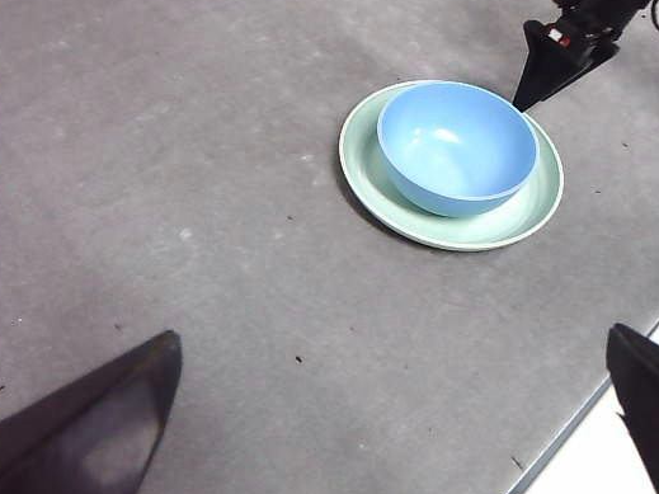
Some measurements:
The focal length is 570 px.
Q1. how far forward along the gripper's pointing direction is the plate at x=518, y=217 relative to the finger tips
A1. 14.4 inches.

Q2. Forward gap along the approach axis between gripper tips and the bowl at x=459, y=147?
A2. 16.1 inches.

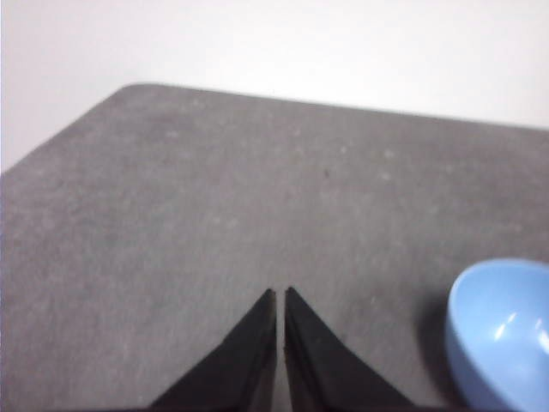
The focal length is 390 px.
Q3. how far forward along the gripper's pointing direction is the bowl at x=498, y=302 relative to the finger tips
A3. 5.3 inches.

